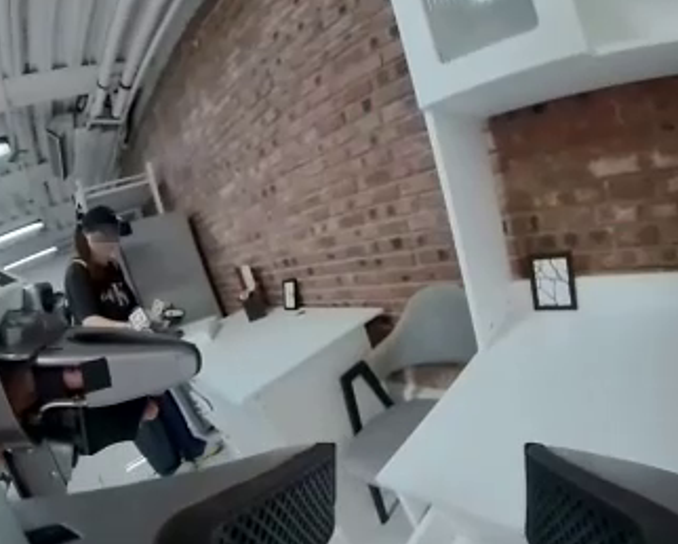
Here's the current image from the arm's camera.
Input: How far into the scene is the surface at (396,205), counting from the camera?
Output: 102.4 cm
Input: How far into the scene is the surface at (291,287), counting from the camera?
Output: 159.4 cm
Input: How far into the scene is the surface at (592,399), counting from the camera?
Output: 35.3 cm
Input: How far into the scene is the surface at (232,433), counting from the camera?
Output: 145.6 cm
